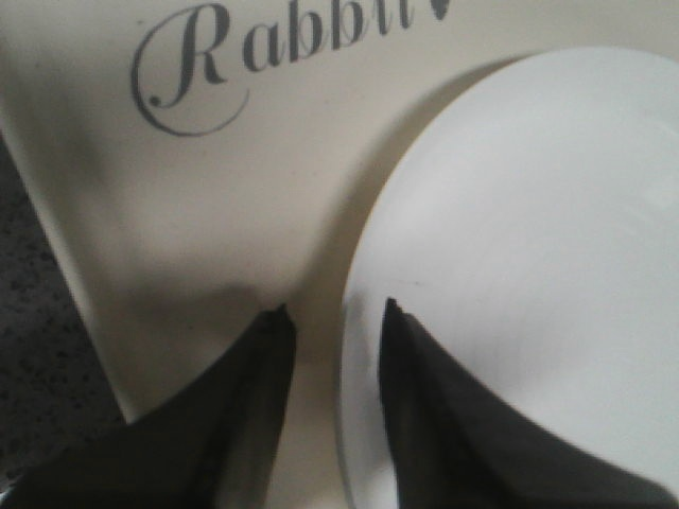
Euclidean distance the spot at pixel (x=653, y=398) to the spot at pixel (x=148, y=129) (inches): 6.8
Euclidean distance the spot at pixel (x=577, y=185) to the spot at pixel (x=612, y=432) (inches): 3.1
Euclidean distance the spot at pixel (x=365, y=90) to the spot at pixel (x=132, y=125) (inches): 2.5
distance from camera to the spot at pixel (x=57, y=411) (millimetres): 119
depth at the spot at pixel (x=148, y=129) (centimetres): 13.0
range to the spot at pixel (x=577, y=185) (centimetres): 16.9
